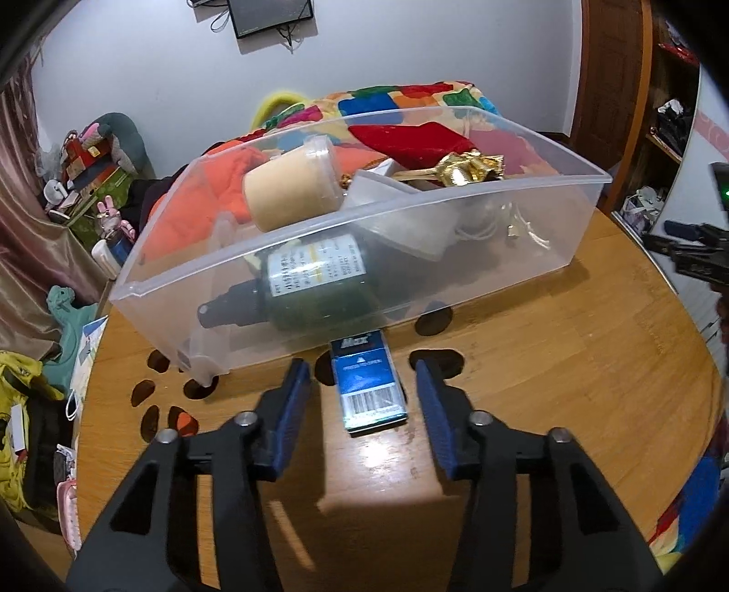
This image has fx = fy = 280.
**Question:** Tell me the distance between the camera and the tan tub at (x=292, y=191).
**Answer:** 17.0 cm

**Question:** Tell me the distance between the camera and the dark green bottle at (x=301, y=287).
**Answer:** 10.8 cm

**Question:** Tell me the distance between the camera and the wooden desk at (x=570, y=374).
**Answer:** 11.3 cm

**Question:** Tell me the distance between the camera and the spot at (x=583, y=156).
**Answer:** 152.9 cm

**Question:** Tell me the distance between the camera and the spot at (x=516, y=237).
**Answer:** 12.1 cm

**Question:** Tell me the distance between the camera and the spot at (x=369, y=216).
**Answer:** 9.1 cm

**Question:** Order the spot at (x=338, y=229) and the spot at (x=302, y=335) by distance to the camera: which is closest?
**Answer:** the spot at (x=338, y=229)

